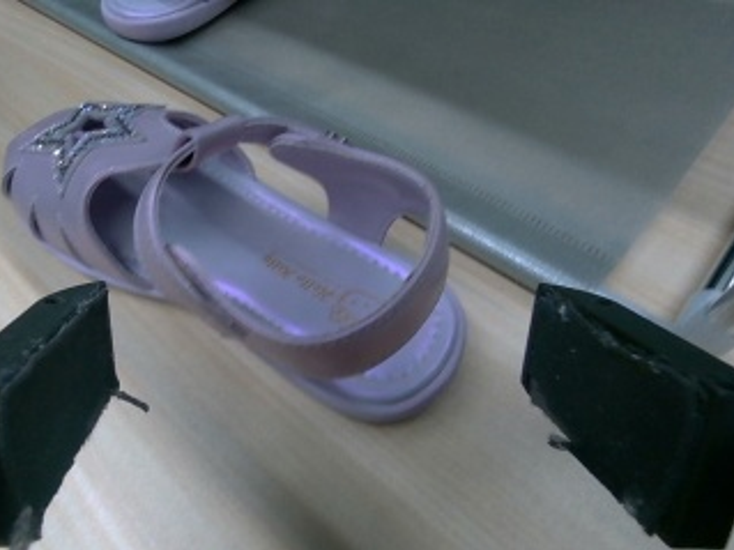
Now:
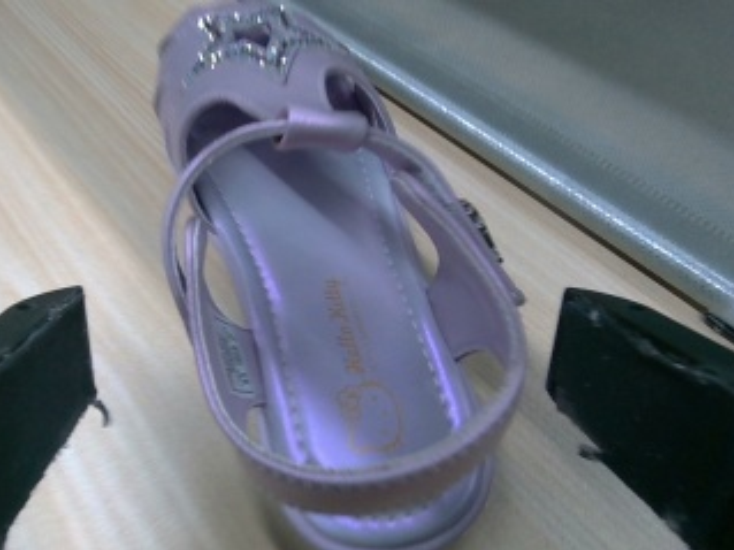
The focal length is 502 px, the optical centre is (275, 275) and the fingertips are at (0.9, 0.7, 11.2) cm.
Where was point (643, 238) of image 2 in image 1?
[507, 254]
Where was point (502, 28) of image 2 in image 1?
[387, 81]
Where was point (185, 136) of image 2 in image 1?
[89, 221]
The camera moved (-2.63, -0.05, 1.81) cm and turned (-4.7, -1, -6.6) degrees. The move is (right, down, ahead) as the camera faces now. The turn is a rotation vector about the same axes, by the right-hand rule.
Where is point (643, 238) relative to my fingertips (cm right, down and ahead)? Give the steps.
In image 1: (507, 254)
Lens distortion: small
Without the rotation = (507, 254) rotated by (4.7, 1, 6.6) degrees = (522, 240)
Shift in x = 522 - 643 = -121 px
Pixels from centre = 522 - 275 = 247 px
Depth = (focal length * move right - pixels from centre * move ahead) / shift = (502 * (-2.63) - 247 * 1.81) / (-121) = (-1320.26 - 447.07) / (-121) = -1767.33 / (-121) = 14.6 cm
Right of the camera = (x - centre x) * depth / focal length = (643 - 275) * 14.6 / 502 = 10.7 cm
Down from the camera = (y - centre y) * depth / focal length = (238 - 275) * 14.6 / 502 = -1.1 cm
Offset = (right, down, depth) - fingertips = (10.7, -1.1, 14.6) - (0.9, 0.7, 11.2) = (9.8, -1.8, 3.4) cm
Between the fingers? no
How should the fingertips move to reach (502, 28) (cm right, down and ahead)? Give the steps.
In image 1: (387, 81)
Lens distortion: small
Without the rotation = (387, 81) rotated by (4.7, 1, 6.6) degrees = (425, 47)
Shift in x = 425 - 502 = -77 px
Pixels from centre = 425 - 275 = 150 px
Depth = (focal length * move right - pixels from centre * move ahead) / shift = (502 * (-2.63) - 150 * 1.81) / (-77) = (-1320.26 - 271.5) / (-77) = -1591.76 / (-77) = 20.7 cm
Right of the camera = (x - centre x) * depth / focal length = (502 - 275) * 20.7 / 502 = 9.4 cm
Down from the camera = (y - centre y) * depth / focal length = (28 - 275) * 20.7 / 502 = -10.2 cm
Offset = (right, down, depth) - fingertips = (9.4, -10.2, 20.7) - (0.9, 0.7, 11.2) = (8.5, -10.9, 9.5) cm
Between the fingers? no
